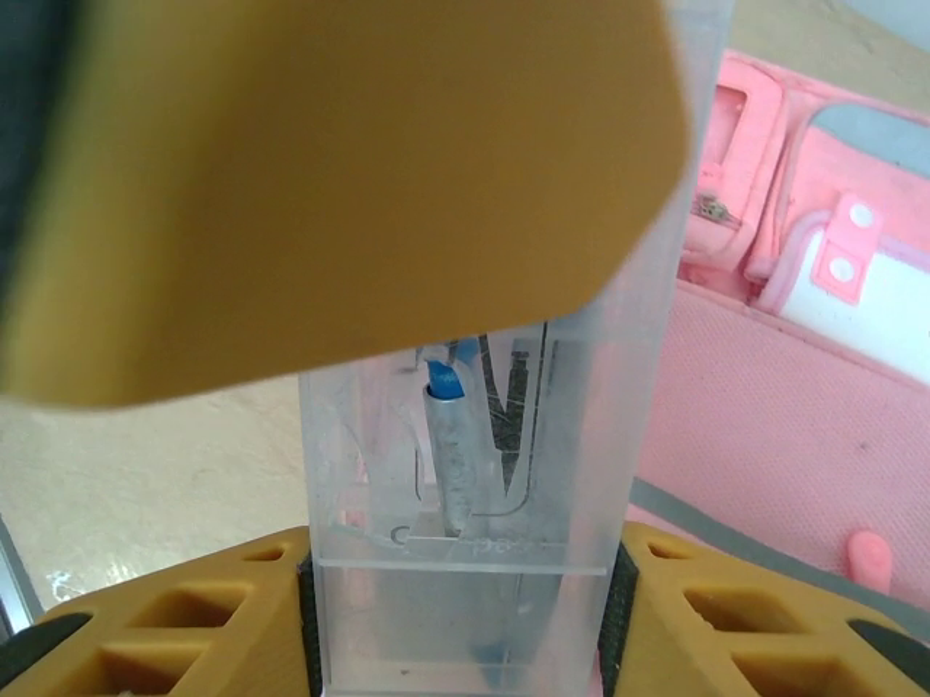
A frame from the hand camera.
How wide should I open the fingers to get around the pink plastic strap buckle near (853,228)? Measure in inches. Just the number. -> 1.0
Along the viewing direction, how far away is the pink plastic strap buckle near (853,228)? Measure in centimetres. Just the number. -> 27.3
